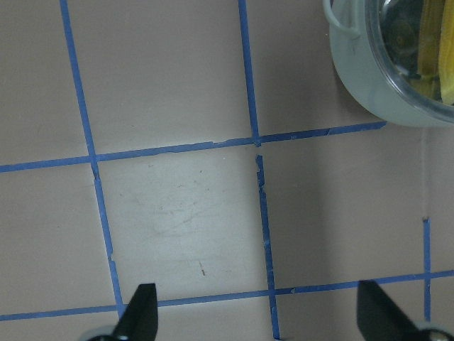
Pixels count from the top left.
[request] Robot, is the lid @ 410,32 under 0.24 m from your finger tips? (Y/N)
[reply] N
